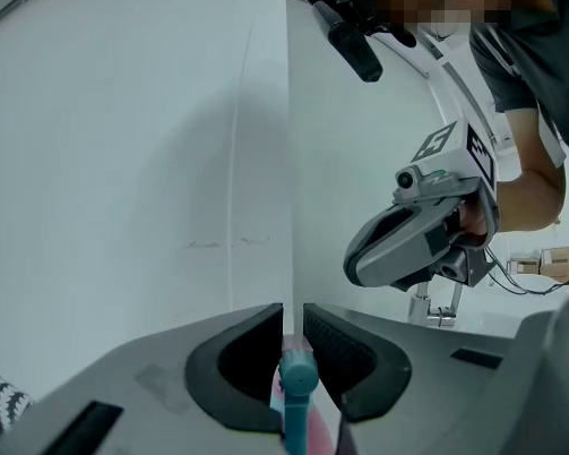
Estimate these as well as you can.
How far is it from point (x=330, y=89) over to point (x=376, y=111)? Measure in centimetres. Roughly 24 cm in a straight line.
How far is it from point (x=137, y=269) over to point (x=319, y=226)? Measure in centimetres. Roughly 44 cm in a straight line.
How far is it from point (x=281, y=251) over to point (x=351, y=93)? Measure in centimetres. Roughly 74 cm in a straight line.
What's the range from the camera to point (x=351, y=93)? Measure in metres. About 0.58 m from the camera.
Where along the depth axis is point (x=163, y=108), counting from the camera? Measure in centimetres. Approximately 21 cm.
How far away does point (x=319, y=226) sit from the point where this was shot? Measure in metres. Close to 0.49 m.
